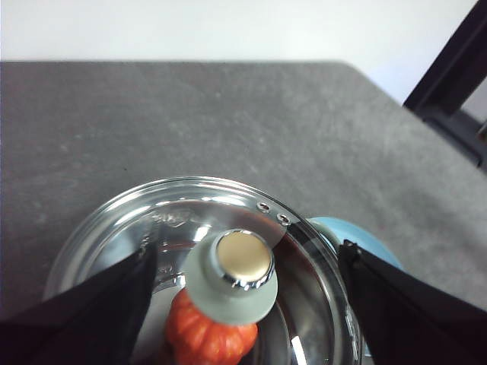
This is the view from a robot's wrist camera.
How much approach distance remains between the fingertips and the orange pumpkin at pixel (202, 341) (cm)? 8.5 cm
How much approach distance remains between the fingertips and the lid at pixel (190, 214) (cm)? 20.3 cm
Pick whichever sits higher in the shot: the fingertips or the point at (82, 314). the fingertips
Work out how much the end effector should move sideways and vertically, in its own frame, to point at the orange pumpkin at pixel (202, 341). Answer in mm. 35 mm to the left, then 129 mm down
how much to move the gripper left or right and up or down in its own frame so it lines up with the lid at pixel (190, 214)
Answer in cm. 6.0 cm to the left, then 8.2 cm down
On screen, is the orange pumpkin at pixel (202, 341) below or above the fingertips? below
